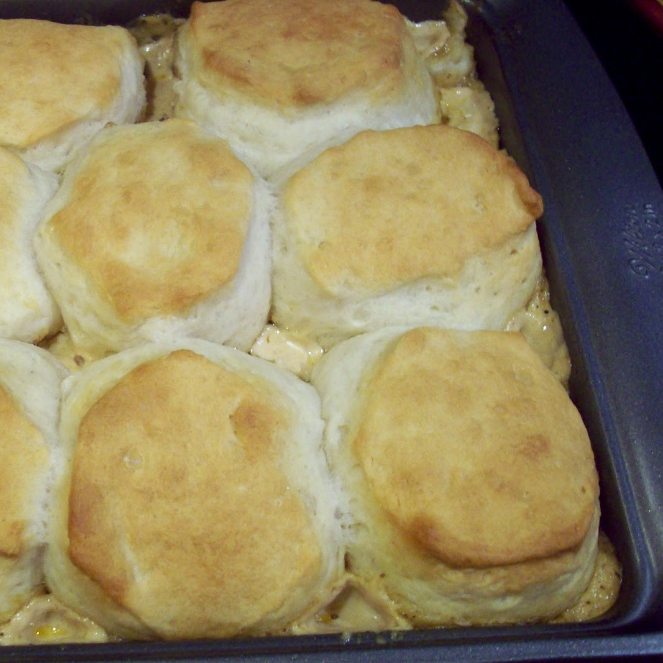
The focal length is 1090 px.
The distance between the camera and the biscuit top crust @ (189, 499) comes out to 265 mm.
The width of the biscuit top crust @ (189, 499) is 69 mm.
